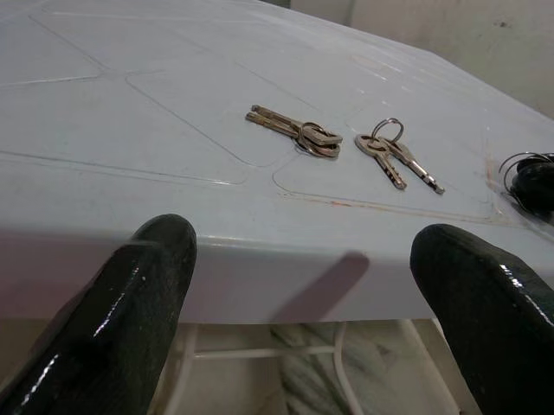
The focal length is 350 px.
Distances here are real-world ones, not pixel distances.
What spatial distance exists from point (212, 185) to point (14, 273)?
0.071m

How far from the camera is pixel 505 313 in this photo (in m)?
0.065

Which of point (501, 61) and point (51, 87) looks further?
point (501, 61)

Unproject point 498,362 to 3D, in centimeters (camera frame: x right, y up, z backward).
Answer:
(4.3, -3.1, -6.7)

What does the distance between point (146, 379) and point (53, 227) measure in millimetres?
58

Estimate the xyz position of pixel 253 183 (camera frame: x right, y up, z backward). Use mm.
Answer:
(-11, 9, -152)

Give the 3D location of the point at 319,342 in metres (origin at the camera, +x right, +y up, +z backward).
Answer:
(0.109, -0.371, -0.919)

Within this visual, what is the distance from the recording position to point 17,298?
0.348ft

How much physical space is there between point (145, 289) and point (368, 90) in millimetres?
332

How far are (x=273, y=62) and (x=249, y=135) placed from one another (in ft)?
0.564

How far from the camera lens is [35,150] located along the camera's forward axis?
125 mm

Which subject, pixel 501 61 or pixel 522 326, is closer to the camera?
pixel 522 326

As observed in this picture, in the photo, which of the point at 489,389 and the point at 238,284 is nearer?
the point at 489,389

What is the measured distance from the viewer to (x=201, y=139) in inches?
6.65

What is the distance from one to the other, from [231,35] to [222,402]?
2.493 feet

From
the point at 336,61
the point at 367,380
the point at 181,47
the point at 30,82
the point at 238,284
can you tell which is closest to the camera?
the point at 238,284

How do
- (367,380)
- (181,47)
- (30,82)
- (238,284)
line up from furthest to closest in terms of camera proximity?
(367,380), (181,47), (30,82), (238,284)

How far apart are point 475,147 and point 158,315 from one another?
306 millimetres

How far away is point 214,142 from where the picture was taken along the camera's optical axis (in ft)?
0.559

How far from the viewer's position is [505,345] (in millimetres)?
65

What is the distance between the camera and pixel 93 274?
0.363 ft

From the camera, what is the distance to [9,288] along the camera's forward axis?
4.16 inches

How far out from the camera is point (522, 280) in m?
0.067
